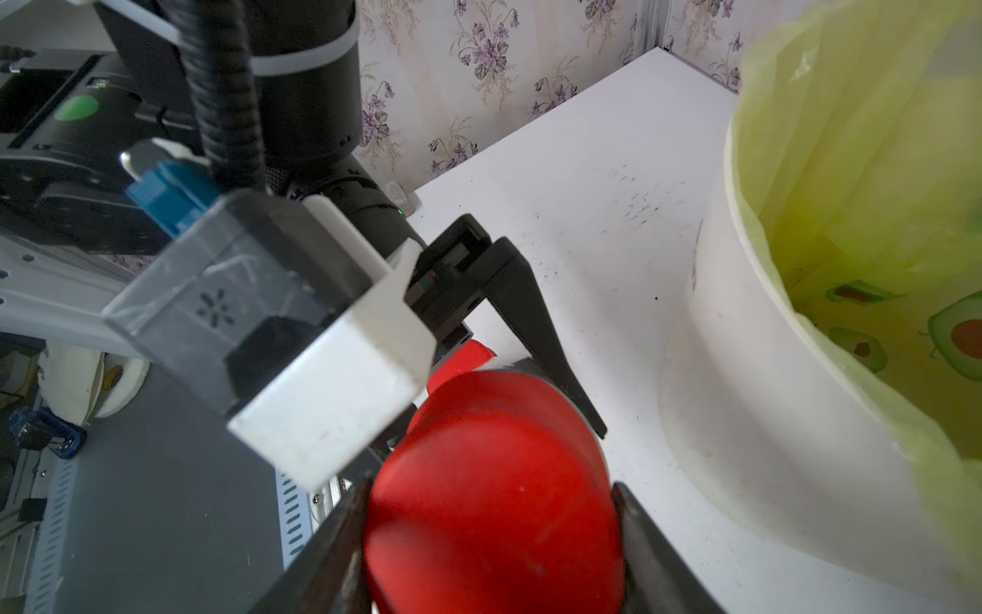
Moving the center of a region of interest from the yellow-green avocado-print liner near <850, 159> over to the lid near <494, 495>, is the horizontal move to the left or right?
Left
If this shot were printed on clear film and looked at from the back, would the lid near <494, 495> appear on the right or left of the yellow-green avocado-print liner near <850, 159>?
Right
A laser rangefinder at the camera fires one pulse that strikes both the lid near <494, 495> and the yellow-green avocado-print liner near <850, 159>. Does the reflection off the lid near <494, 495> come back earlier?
Yes
